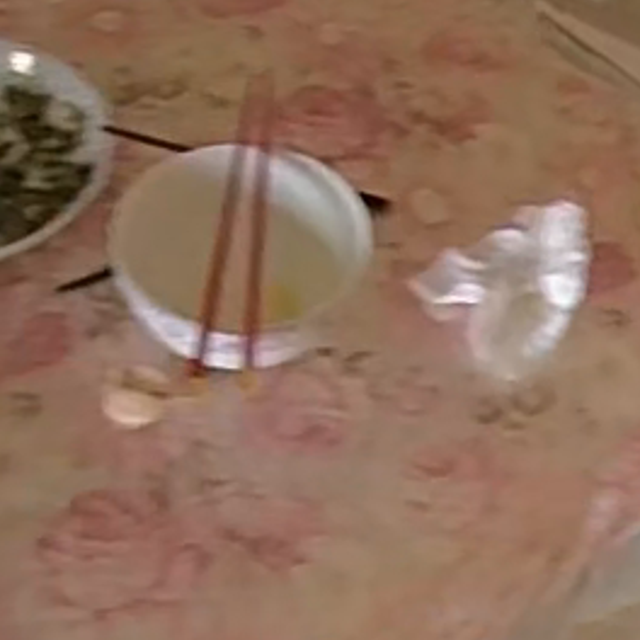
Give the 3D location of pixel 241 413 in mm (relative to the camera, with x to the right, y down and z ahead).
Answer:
(-42, 50, 742)

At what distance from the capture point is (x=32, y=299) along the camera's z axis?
31.37 inches

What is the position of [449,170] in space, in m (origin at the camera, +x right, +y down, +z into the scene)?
(0.084, -0.096, 0.890)

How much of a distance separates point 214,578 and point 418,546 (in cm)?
11.1

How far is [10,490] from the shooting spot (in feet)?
2.356

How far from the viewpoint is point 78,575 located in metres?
0.676

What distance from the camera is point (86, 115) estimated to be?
865 millimetres

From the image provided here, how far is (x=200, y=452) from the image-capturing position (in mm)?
728

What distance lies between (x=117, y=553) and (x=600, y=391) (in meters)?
0.287

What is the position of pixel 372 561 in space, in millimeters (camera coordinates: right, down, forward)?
(27, 123, 701)

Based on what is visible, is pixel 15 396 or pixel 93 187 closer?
pixel 15 396

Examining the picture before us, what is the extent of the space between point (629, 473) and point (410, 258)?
0.194m

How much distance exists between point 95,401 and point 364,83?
0.314 metres

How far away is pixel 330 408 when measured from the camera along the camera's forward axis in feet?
2.467

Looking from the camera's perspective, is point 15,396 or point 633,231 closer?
point 15,396

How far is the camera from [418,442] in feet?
2.448

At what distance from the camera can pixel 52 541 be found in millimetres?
699

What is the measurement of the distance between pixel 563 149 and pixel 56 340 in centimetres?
35.4

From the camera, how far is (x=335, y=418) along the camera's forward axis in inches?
29.53

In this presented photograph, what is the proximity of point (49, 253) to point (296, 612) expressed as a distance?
0.280m
